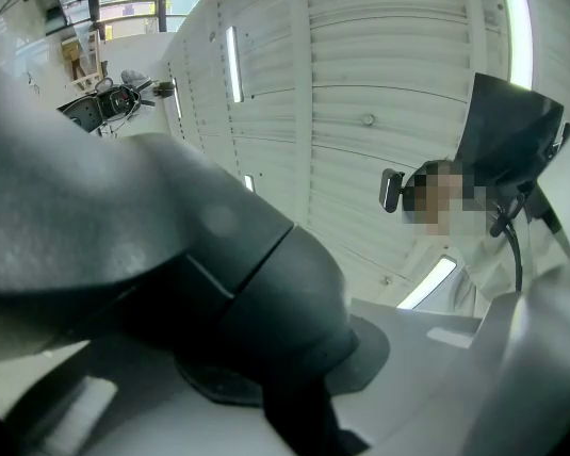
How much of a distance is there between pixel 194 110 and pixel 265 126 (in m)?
2.741

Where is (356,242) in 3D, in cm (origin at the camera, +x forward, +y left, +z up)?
(218.2, -100.0, -21.2)

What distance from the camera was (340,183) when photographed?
6.178 feet

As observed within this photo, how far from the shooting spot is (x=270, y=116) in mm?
1956

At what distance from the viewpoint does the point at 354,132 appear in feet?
4.672

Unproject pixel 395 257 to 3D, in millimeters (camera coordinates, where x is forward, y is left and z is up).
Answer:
(1851, -1408, -395)

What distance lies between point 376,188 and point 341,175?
1.417 ft

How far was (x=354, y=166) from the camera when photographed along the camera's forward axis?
1.640 meters

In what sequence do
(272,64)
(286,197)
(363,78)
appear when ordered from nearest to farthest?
(363,78), (272,64), (286,197)

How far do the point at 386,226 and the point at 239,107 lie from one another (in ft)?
9.365

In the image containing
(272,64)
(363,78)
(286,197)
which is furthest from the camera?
(286,197)

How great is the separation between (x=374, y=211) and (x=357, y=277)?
4.092 feet

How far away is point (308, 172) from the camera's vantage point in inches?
80.45

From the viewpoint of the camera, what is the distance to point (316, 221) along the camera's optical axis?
2489mm

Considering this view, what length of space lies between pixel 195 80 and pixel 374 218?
4.587m

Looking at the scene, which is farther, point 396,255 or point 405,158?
point 396,255

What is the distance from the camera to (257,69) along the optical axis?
5.244 ft

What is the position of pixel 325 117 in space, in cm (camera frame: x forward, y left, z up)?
(151.3, -46.5, 120.3)

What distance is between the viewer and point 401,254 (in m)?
1.780

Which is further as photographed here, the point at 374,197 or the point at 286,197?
the point at 286,197

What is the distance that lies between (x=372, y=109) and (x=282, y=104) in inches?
44.44

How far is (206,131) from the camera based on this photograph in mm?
3263

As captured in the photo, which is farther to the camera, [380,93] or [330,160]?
[330,160]
